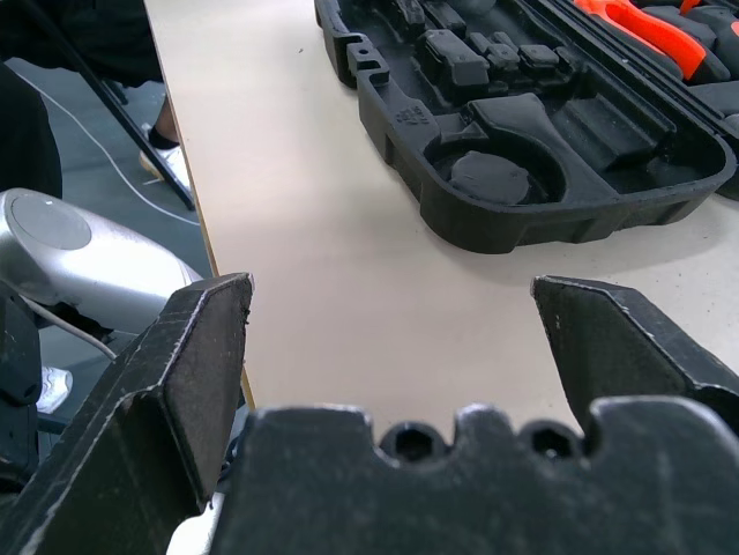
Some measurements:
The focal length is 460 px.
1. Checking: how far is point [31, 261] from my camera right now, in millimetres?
309 millimetres
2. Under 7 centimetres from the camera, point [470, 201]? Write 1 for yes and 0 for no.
0
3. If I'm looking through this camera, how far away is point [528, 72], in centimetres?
24.7 centimetres
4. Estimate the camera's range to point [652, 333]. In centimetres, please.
6.7 centimetres
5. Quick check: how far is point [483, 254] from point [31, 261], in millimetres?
304 millimetres
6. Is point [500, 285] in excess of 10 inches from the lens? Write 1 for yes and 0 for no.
0
